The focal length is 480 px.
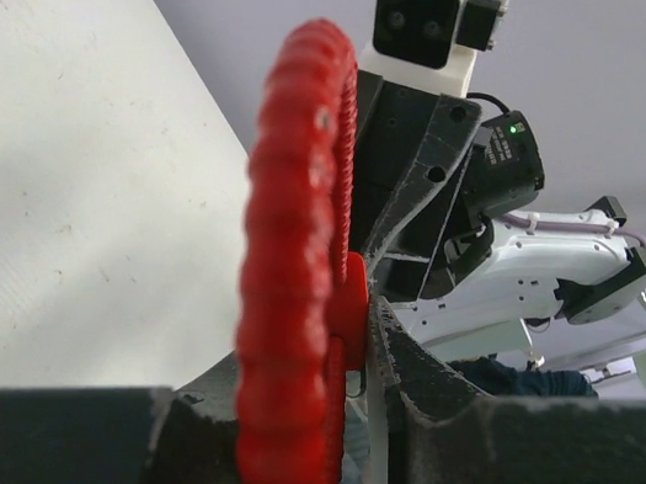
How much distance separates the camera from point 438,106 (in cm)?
22.2

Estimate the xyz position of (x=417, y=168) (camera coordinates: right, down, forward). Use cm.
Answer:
(4.2, -3.2, 21.1)

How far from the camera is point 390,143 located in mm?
237

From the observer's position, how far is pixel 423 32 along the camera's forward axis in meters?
0.24

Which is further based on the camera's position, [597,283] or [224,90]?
[224,90]

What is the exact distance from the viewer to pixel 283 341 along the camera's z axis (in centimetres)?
5.9

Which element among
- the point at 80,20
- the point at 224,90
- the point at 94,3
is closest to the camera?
the point at 80,20

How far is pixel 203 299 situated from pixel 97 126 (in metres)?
0.20

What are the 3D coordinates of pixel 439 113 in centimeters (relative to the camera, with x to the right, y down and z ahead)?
(5.4, -5.9, 22.1)

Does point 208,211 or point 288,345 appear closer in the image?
point 288,345

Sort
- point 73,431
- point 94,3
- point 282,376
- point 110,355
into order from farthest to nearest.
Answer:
point 94,3, point 110,355, point 282,376, point 73,431

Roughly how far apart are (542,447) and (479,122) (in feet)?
0.68

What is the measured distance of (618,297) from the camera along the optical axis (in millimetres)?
463

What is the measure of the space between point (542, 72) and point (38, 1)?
2.059 feet

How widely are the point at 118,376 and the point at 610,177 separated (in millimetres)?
746

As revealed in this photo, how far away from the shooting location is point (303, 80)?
0.217 feet

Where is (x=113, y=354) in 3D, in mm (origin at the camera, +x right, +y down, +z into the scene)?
(-161, 86, 374)

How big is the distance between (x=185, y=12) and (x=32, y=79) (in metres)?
0.36

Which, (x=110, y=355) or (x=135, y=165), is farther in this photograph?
(x=135, y=165)

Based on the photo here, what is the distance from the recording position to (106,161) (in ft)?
1.49

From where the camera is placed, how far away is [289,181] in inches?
2.41

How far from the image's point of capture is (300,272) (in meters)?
0.06

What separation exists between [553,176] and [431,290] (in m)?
0.50
